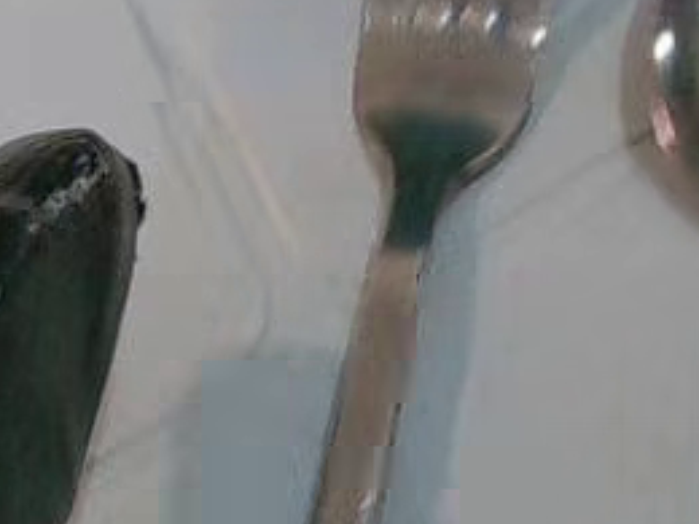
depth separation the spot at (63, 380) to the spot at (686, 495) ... 24 mm
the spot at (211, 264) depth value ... 130 mm
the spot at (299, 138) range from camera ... 140 mm
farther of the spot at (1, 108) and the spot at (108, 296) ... the spot at (1, 108)
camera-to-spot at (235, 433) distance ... 113 mm
